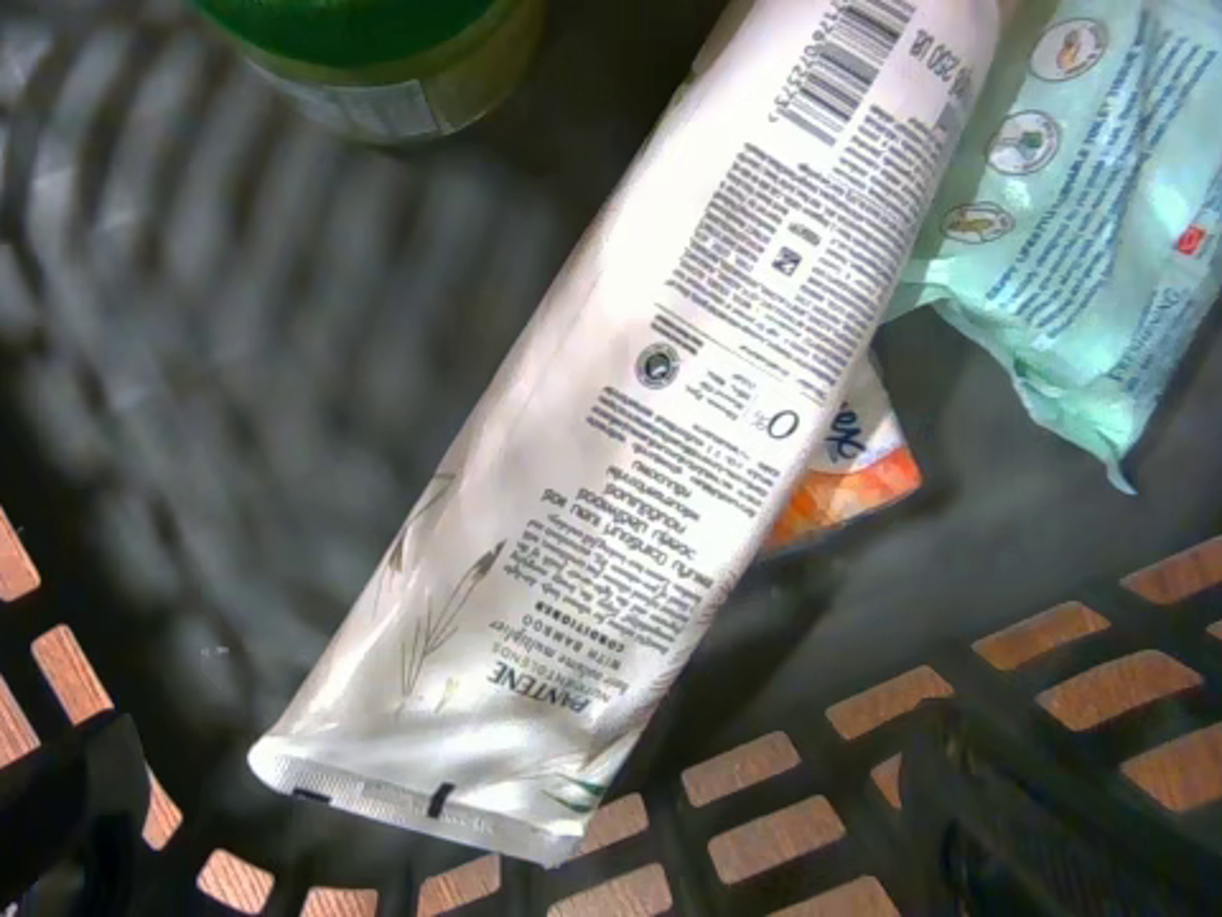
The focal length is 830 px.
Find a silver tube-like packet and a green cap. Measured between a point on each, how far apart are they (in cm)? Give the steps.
Silver tube-like packet: pixel (574, 546), depth: about 14.8 cm
Green cap: pixel (400, 36), depth: about 12.9 cm
Gap across the image: about 8.6 cm
Depth gap = 14.8 - 12.9 = 1.9 cm
Straight-line distance = sqrt(gap across the image^2 + depth gap^2) = sqrt(8.6^2 + 1.9^2) = 8.8 cm
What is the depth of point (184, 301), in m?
0.195
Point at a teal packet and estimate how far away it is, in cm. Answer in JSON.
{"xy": [1151, 103], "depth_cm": 15.3}
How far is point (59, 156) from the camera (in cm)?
19.0
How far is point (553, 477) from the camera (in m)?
0.146
